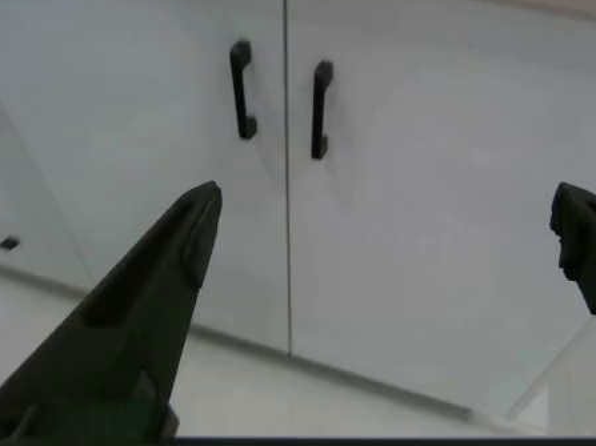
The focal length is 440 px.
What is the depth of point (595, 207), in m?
0.107
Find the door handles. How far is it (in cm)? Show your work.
Location: (242, 89)
Edges: (239, 40), (247, 138)
Span in pixels = √((247 − 239)² + (138 − 40)²) = 98 px
Real span ≈ 9.8 cm
Distance from the camera = focal length × real span ÷ span in pixels = 440 × 9.8 ÷ 98 = 44.0 cm
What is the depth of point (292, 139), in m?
0.458
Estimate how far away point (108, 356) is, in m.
0.073
